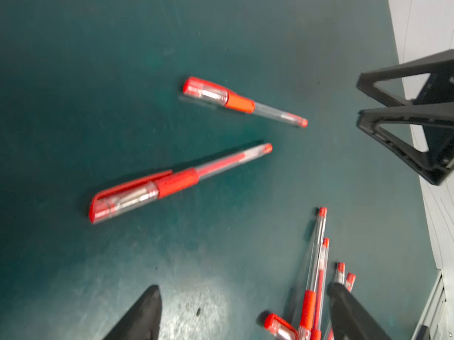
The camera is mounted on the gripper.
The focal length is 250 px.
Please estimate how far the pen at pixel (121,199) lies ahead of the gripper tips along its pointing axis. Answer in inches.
2.0 in
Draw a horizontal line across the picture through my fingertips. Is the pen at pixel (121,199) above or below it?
above
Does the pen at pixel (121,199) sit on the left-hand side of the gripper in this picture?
yep
